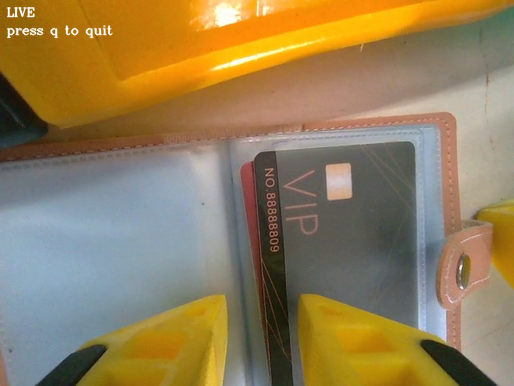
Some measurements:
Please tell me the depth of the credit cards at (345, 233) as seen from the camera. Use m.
It's roughly 0.10 m from the lens.

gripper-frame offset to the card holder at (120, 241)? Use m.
0.04 m to the left, 0.02 m up and 0.00 m forward from the fingertips.

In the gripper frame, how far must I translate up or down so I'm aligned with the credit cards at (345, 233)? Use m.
Just 0.02 m up.

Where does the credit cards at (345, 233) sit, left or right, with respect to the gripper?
Confirmed: right.

